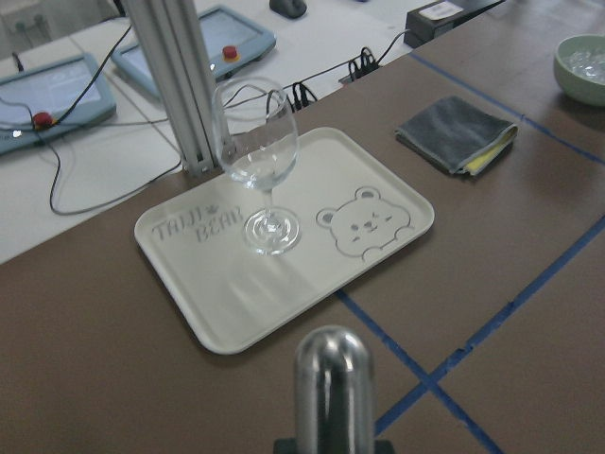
Question: Is point (291,377) in front of the metal muddler rod at (332,378), as seen from the camera?
(A) Yes
(B) No
Answer: B

Question: What distance separates point (186,407) from the camera?
(A) 29 cm
(B) 41 cm
Answer: B

Question: Give me the difference in range between point (539,17) and point (394,406), the first being farther.
(A) 81 cm
(B) 165 cm
(C) 40 cm
Answer: C

